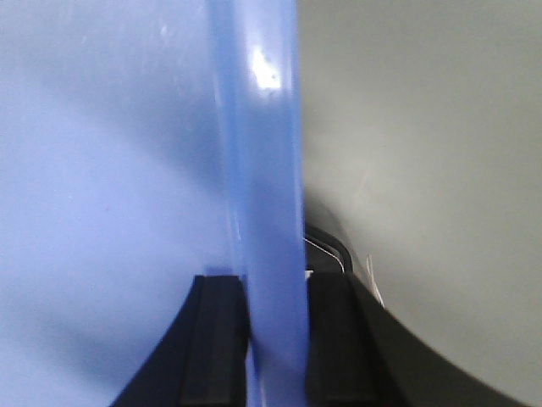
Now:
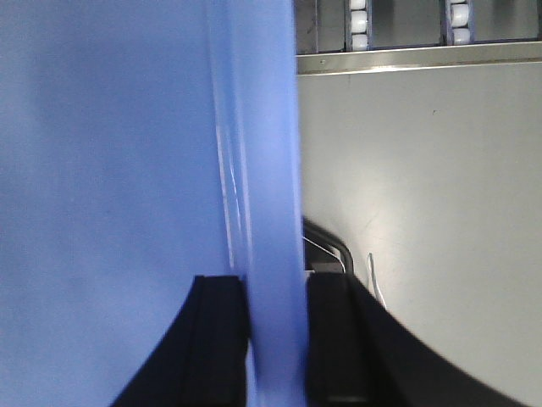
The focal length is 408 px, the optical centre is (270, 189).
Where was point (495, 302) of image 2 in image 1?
[496, 303]
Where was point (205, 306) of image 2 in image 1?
on the gripper
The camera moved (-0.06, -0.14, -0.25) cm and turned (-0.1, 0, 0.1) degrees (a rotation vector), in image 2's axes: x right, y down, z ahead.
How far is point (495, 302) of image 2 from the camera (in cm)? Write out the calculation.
Same point in image 1: (496, 303)
Lens distortion: small
Without the rotation = (496, 303) rotated by (0.1, 0, -0.1) degrees = (496, 302)
Disparity in x = 496 - 495 = 1 px, too small to triangulate
Estimated depth ≈ 98.2 cm
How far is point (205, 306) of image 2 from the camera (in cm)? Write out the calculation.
Same point in image 1: it moves with the camera, so can't triangulate
Estimated depth ≈ 9.5 cm
